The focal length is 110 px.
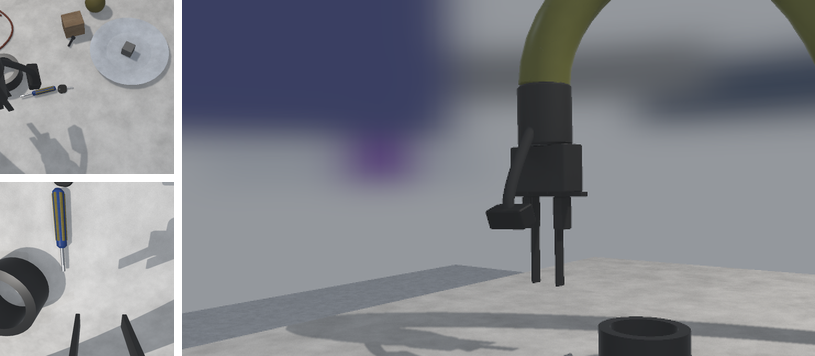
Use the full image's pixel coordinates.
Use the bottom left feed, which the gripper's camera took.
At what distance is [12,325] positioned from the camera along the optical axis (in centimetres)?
15.3

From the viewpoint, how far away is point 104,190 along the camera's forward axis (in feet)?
0.450

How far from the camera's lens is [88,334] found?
8.43 inches

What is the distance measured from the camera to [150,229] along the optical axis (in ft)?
0.495

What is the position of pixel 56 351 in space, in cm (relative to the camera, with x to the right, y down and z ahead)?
(-6.3, 17.3, 23.2)

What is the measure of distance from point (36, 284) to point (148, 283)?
0.544 feet

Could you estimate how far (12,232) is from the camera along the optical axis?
155mm

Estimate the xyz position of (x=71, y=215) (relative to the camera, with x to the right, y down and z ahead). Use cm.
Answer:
(-2.0, -7.1, 14.7)

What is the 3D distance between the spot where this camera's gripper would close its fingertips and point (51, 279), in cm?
11.0

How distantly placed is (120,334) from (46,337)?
5.72 inches

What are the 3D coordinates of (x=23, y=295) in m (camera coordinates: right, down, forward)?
(-0.077, 0.031, 0.132)

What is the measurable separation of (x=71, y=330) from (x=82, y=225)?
7.42 inches

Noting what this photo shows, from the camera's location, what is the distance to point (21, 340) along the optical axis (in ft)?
0.730

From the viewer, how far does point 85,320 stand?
0.203 m

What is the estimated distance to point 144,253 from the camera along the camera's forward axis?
0.162 meters

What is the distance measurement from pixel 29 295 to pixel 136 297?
160 millimetres

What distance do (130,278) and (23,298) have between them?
0.152 meters

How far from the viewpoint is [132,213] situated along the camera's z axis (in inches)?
5.70

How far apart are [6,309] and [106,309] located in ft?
0.545
